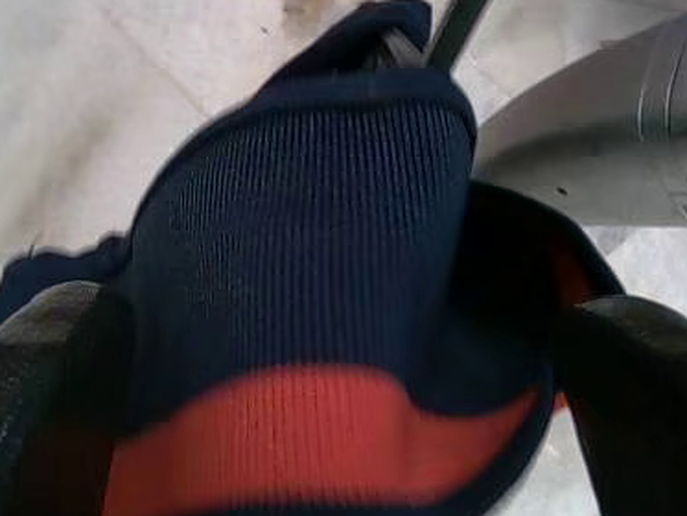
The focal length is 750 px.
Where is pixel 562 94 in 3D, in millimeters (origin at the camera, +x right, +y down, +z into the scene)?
(105, -79, 367)

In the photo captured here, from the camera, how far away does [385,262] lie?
9.7 centimetres

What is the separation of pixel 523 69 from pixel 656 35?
72.0cm

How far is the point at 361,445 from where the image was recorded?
8.9 centimetres

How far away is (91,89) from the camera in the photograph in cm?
83.3

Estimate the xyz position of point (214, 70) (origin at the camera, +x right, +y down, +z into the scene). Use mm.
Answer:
(-155, -224, 886)

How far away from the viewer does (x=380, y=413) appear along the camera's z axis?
0.092m

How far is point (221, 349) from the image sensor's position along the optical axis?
0.096 m

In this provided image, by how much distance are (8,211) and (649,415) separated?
789mm

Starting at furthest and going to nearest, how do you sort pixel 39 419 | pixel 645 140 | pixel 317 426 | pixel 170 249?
1. pixel 645 140
2. pixel 170 249
3. pixel 317 426
4. pixel 39 419

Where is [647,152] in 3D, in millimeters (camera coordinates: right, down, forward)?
(129, -45, 326)

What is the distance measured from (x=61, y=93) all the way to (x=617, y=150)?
668mm

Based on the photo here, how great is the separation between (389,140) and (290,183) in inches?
0.58

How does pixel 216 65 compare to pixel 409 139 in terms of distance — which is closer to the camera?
pixel 409 139

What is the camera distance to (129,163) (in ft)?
2.690

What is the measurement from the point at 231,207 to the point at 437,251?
2.9cm

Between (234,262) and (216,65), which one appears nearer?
(234,262)

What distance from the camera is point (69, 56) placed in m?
0.837

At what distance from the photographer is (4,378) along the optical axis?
0.068 meters

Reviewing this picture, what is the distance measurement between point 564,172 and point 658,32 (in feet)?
0.243

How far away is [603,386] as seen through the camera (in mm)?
91

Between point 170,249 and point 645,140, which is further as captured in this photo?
point 645,140

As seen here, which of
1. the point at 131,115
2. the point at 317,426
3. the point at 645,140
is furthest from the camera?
the point at 131,115
